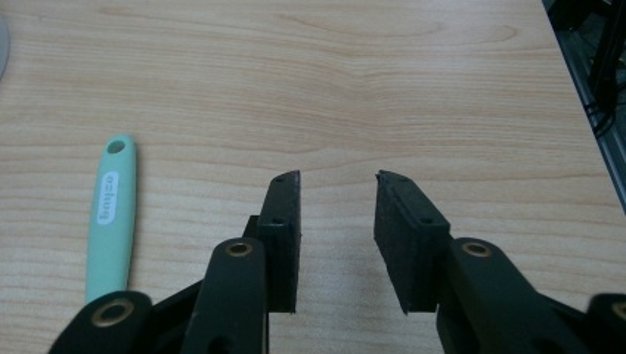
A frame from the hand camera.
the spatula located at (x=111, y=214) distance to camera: 0.128m
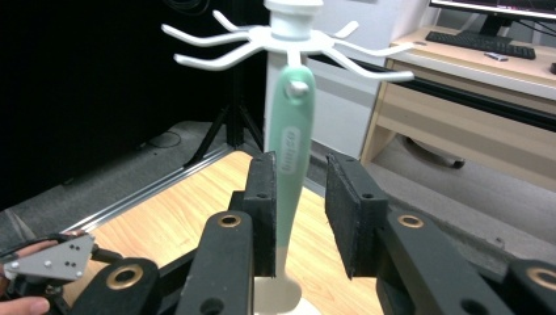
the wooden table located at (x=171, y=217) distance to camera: 0.571m
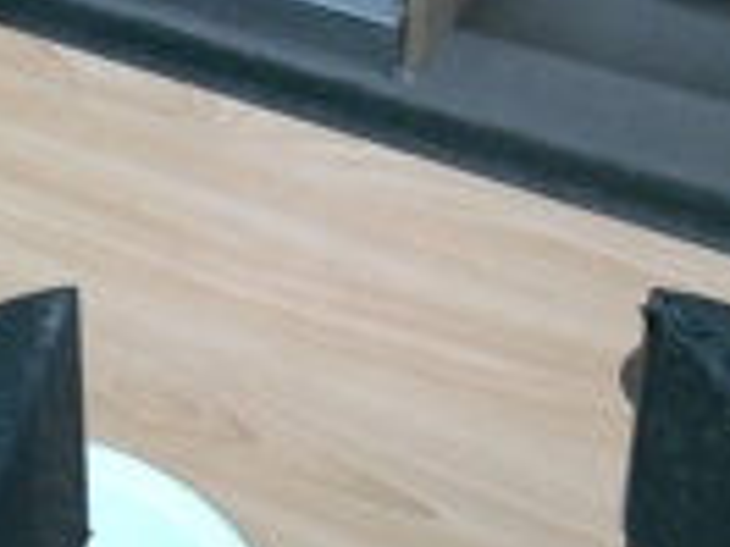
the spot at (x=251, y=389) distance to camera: 0.458m
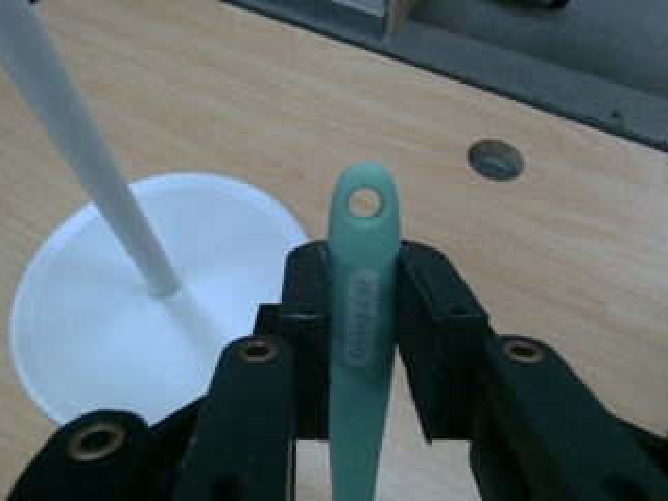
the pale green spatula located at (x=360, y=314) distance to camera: 0.106m
